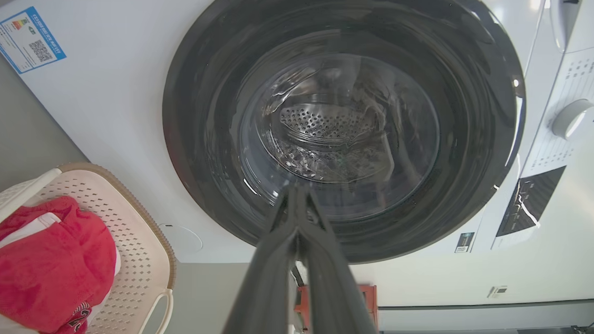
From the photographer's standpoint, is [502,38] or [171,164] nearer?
[502,38]

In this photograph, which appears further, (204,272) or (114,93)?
(204,272)

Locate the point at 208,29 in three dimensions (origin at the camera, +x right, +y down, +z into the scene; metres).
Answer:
(-0.099, -0.155, 0.292)

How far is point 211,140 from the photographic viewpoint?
0.425 meters

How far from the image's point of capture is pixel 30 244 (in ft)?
1.066

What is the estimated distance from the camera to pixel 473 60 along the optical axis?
30.8 centimetres

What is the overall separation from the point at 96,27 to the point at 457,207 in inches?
22.97

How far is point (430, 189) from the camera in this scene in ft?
1.406

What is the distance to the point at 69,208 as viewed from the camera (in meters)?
0.386

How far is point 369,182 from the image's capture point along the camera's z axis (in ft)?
1.613

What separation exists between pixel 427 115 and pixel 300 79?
0.188m

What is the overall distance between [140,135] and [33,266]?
0.226 m

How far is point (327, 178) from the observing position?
0.508 metres

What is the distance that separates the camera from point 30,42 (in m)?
0.336

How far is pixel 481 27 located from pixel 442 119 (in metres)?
0.119

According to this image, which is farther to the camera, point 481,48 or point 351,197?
point 351,197

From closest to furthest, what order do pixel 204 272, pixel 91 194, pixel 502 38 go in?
1. pixel 502 38
2. pixel 91 194
3. pixel 204 272

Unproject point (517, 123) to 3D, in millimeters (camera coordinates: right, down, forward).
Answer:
(298, -59, 336)

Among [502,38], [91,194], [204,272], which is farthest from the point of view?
[204,272]

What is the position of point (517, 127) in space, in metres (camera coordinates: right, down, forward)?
(0.299, -0.054, 0.338)

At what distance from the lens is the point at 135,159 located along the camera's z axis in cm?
46.0

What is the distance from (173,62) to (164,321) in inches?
16.37

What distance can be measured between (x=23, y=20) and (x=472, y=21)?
555 millimetres
